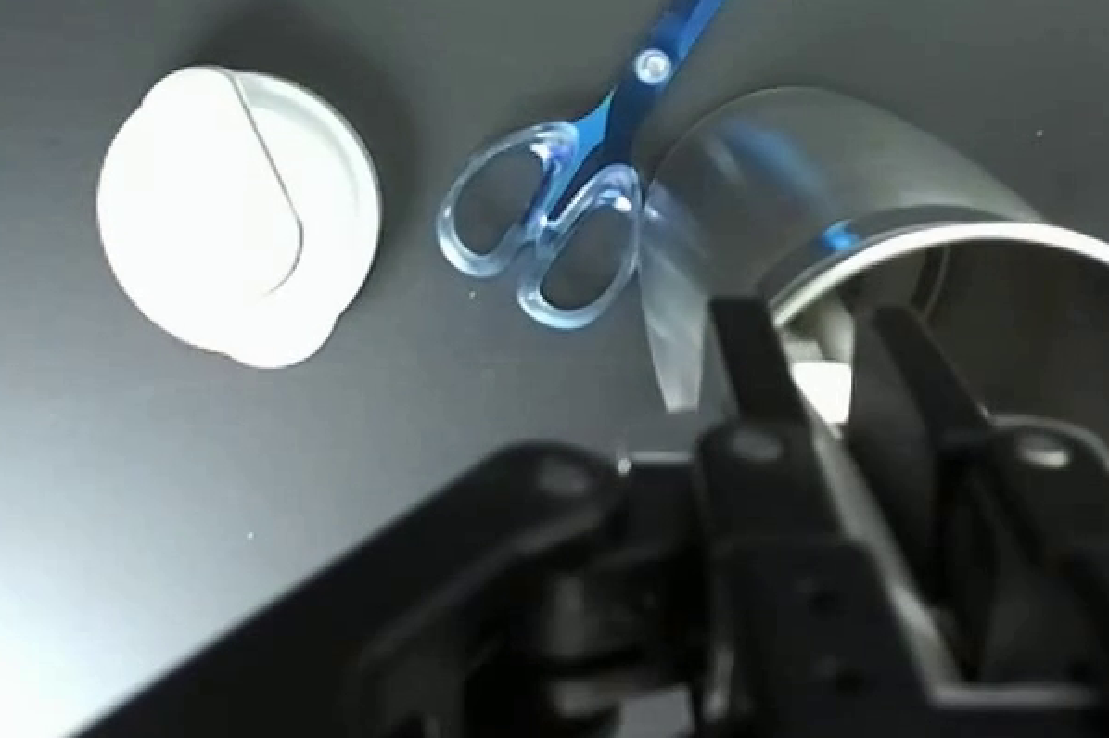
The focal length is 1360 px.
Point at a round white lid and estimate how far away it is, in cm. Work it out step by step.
Location: (242, 217)
Endpoints: (108, 147), (365, 275)
Apparent span = sqrt((365 - 108)**2 + (275 - 147)**2) = 287 px
Actual span ~ 8.8 cm
Depth = focal length * actual span / apparent span = 1360 * 8.8 / 287 = 41.7 cm
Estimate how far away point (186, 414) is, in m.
0.448
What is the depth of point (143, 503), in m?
0.454
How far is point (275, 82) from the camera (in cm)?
41.7
